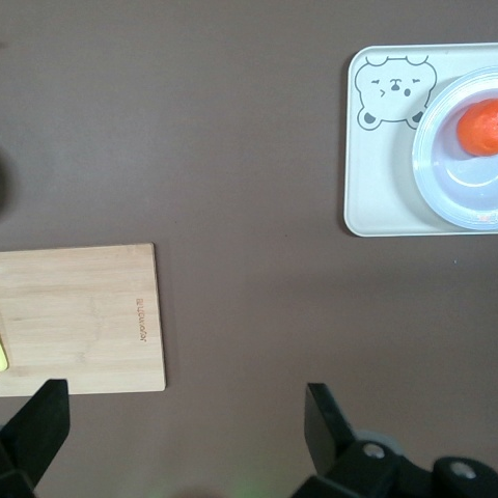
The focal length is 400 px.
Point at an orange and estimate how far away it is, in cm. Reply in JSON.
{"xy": [490, 129], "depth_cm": 52.0}
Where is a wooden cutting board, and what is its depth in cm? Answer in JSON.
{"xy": [75, 311], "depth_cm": 62.4}
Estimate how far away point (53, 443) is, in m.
0.136
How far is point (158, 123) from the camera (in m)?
0.585
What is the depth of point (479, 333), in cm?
62.9
